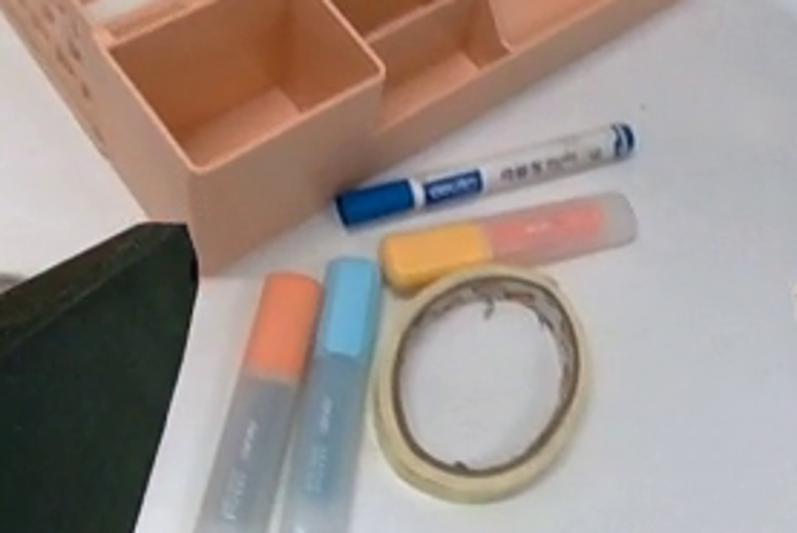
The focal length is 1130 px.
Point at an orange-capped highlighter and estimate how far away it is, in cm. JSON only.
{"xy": [571, 229], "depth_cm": 50.0}
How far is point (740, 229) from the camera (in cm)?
53.6
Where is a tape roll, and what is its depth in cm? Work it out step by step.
Location: (487, 286)
Edges: (481, 269), (481, 502)
Size in pixels = 502 − 269 = 233 px
Real size ≈ 9.5 cm
Distance = focal length × real size ÷ size in pixels = 1130 × 9.5 ÷ 233 = 46.1 cm
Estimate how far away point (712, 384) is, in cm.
49.0
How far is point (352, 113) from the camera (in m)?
0.432
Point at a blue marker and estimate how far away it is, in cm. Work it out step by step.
Location: (597, 148)
Edges: (338, 213), (634, 139)
Size in pixels = √((634 − 338)² + (213 − 139)²) = 305 px
Real size ≈ 14.4 cm
Distance = focal length × real size ÷ size in pixels = 1130 × 14.4 ÷ 305 = 53.4 cm
